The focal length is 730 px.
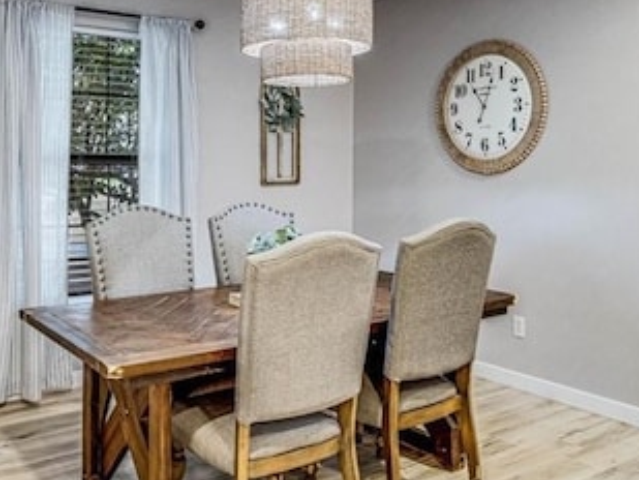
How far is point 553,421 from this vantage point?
3925 mm

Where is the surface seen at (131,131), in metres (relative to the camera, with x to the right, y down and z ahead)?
(-1.15, -0.66, 4.34)

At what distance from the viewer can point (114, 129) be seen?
4280mm

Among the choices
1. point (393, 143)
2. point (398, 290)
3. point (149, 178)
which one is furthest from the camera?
point (393, 143)

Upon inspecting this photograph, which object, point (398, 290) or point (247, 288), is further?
point (398, 290)

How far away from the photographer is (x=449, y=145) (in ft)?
15.6

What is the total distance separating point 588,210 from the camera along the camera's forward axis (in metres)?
4.05

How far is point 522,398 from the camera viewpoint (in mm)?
4297

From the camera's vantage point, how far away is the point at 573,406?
4.15 metres

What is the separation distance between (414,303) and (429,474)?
97 cm

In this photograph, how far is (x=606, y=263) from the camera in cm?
399

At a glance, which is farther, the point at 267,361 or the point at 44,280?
the point at 44,280

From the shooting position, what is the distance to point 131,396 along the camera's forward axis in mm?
2411

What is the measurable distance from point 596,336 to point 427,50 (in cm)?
207

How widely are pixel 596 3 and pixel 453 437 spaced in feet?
7.74

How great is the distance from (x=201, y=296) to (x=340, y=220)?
2476mm

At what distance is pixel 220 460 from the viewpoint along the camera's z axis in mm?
2323

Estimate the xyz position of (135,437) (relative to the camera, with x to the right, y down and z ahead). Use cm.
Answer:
(-62, 66, 246)

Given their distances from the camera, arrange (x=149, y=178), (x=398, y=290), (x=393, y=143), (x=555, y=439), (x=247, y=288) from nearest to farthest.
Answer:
(x=247, y=288), (x=398, y=290), (x=555, y=439), (x=149, y=178), (x=393, y=143)

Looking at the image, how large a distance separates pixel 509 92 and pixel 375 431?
213 centimetres

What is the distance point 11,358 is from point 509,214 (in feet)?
9.67

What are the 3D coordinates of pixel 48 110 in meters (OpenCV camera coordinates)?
(-1.52, -0.72, 3.93)

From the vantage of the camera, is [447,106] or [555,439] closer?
[555,439]
